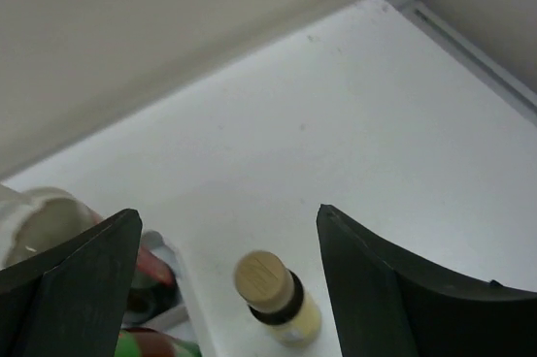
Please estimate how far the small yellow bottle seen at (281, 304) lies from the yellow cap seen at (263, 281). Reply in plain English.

Around 1.9 cm.

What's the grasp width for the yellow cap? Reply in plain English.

Roughly 3.4 cm.

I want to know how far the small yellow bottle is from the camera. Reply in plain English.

Its depth is about 20.6 cm.

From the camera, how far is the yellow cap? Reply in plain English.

It's roughly 19.9 cm from the lens.

